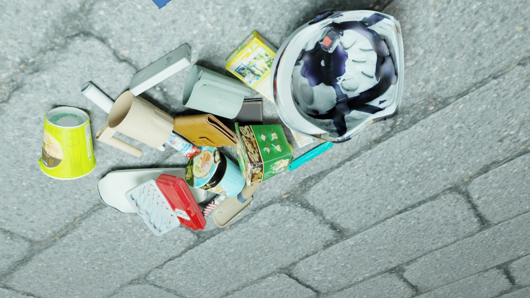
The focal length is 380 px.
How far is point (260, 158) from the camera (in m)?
0.79
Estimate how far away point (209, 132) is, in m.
0.80
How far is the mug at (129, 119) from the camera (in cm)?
77.9
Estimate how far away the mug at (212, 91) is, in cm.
73.4
